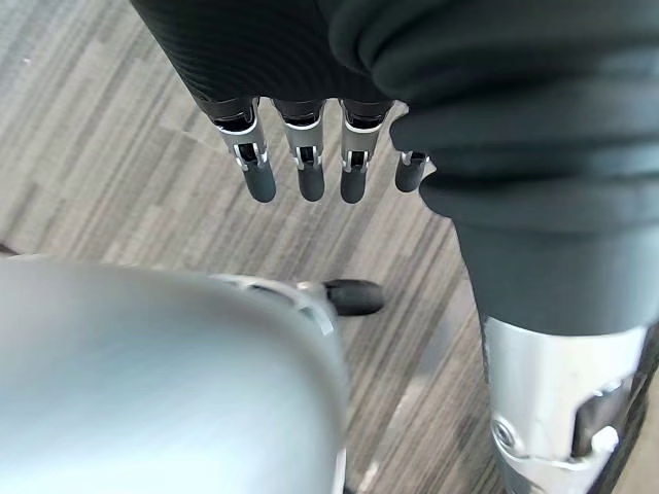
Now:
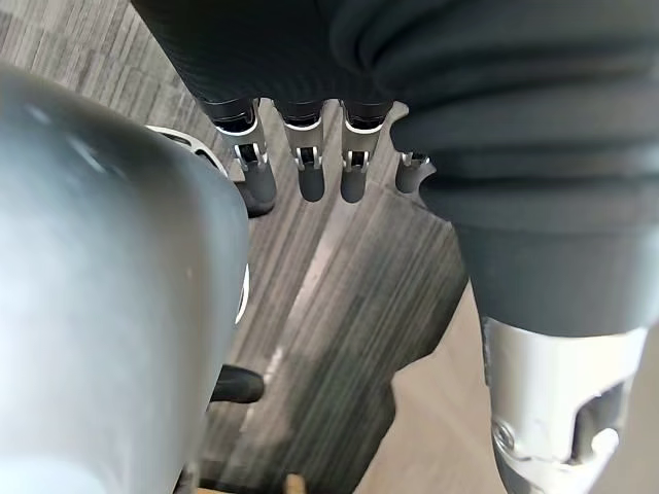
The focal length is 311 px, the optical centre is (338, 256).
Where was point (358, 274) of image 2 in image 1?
[471, 388]
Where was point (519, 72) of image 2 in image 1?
on the gripper
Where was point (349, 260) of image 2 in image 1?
[461, 371]
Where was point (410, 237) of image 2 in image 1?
hidden
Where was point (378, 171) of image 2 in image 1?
hidden
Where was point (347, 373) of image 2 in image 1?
out of view
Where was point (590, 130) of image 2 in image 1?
on the gripper
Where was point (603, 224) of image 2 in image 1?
on the gripper
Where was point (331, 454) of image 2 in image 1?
out of view
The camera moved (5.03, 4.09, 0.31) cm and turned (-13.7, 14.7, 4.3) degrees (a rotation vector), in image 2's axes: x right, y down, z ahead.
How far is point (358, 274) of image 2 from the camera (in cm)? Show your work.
In image 1: (471, 388)
Lens distortion: small
Corrected for the turn = (471, 388) rotated by (13.7, -14.7, -4.3) degrees = (384, 295)
Shift in x = 384 - 358 = 26 px
Pixels from centre = 384 - 338 = 46 px
Depth = (focal length * move right - pixels from centre * move ahead) / shift = (311 * 5.03 - 46 * 0.31) / 26 = (1564.33 - 14.26) / 26 = 1550.07 / 26 = 59.6 cm
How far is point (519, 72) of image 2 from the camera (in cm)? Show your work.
In image 1: it moves with the camera, so can't triangulate
Depth ~ 4.2 cm
